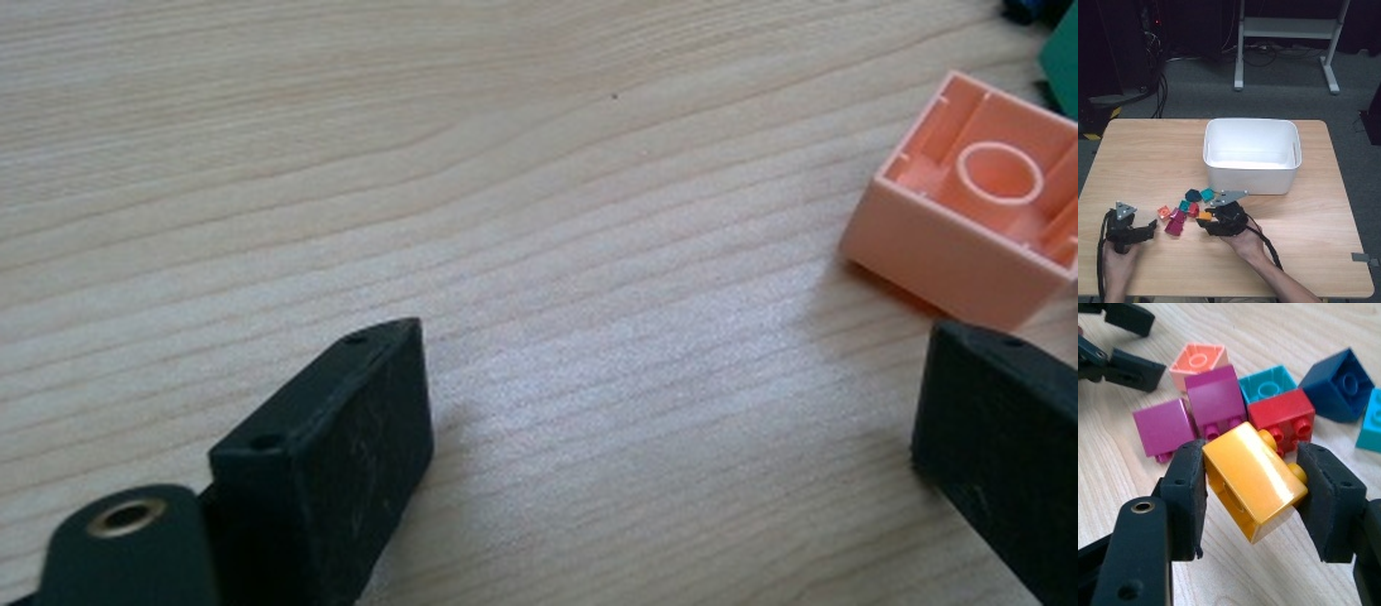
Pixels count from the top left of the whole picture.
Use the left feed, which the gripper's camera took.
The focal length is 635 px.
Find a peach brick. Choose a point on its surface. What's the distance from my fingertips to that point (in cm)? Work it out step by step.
Where the fingertips would meet: at (666, 363), depth ≈ 11.4 cm
Peach brick: at (986, 202), depth ≈ 9.8 cm
Forward = object depth - fingertip depth = 9.8 - 11.4 = -1.6 cm
Right of the fingertips ≈ 4.9 cm
Down from the fingertips ≈ -2.6 cm
Total distance = √(forward² + right² + down²) = √((-1.6)² + 4.9² + (-2.6)²) = 5.8 cm
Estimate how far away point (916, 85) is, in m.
0.14
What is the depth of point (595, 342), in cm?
11.2
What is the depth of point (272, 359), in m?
0.11
